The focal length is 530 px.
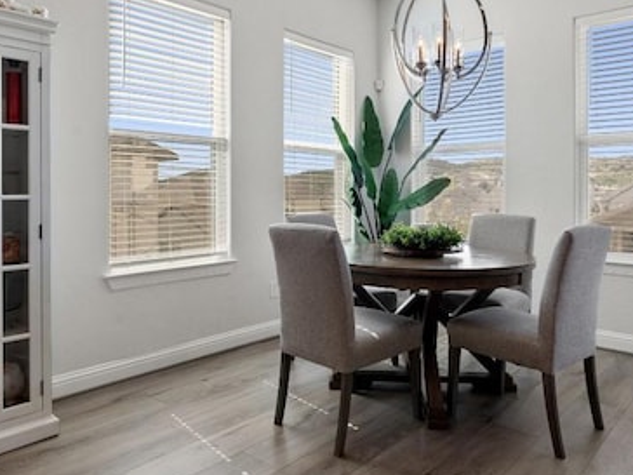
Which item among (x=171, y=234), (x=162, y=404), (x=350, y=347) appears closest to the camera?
(x=350, y=347)

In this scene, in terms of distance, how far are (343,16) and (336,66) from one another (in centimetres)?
43

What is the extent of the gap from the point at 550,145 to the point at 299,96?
1.97m

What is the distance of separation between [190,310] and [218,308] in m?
0.23

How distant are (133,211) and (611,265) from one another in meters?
3.23

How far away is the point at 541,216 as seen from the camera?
395cm

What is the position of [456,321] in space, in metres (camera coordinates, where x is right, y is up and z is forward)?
(0.67, -0.39, 2.55)

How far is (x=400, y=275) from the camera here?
2361 mm

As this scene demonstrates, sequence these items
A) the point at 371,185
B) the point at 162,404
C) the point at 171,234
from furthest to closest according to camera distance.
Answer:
the point at 371,185
the point at 171,234
the point at 162,404

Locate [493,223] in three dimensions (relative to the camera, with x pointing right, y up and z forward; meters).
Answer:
(1.15, 0.10, 3.41)

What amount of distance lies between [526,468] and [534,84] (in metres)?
2.86

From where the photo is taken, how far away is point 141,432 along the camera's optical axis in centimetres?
251

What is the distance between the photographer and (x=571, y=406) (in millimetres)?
2738

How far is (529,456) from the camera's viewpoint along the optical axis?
2243 millimetres

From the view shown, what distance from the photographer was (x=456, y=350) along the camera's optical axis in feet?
8.38

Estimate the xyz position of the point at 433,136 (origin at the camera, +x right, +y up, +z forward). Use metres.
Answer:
(1.07, 0.92, 4.70)

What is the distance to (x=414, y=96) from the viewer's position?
271 cm

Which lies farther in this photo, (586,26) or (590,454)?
(586,26)

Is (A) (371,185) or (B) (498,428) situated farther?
(A) (371,185)

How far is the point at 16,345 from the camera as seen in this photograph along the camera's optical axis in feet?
7.85

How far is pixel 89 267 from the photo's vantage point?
2.98 metres

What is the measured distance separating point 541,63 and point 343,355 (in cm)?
290

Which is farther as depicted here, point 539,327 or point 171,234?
point 171,234
